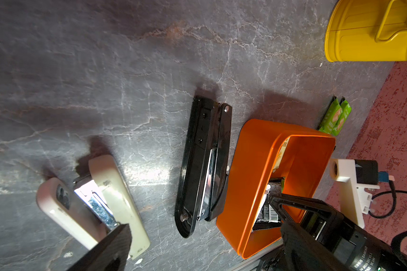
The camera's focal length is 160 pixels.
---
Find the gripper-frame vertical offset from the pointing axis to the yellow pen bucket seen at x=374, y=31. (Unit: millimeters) up: 113
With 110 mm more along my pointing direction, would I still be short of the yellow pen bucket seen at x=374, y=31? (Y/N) Y
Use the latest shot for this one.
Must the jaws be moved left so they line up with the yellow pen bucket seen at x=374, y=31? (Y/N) N
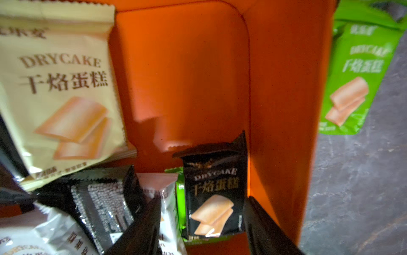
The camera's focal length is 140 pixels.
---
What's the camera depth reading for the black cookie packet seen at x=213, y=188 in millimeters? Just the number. 94
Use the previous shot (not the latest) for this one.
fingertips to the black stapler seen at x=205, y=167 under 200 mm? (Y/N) Y
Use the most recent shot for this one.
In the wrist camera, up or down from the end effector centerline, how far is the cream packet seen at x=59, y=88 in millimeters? up: 72
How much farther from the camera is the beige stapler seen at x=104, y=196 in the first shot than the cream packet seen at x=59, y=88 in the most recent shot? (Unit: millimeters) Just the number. 52
